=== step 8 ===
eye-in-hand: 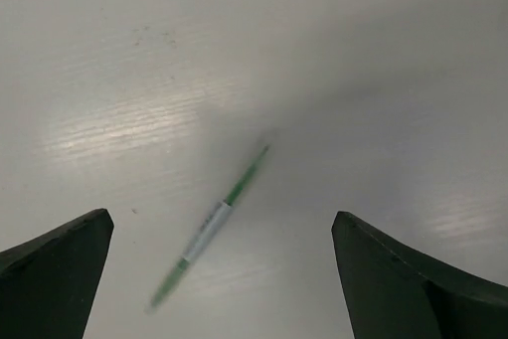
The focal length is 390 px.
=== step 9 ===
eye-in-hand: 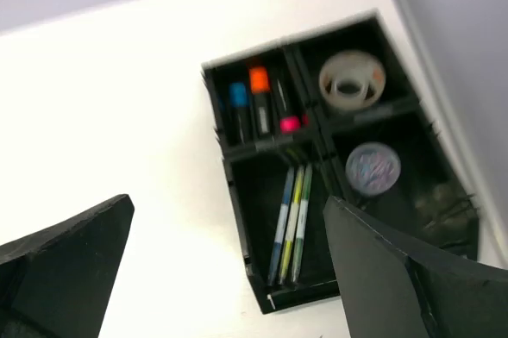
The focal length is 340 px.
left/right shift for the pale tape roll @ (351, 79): 16.4 cm to the right
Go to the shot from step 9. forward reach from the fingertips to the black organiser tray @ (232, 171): 16.4 cm
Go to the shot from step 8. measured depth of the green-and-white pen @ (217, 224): 26.0 cm
